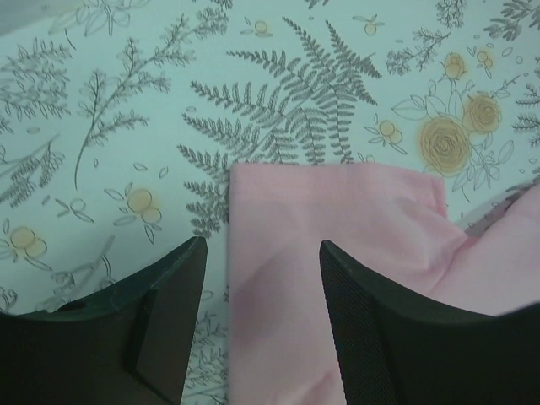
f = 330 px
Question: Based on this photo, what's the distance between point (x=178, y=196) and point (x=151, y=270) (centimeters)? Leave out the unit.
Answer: 8.0

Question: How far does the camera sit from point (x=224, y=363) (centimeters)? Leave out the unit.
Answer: 17.6

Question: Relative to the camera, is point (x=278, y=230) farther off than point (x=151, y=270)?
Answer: yes

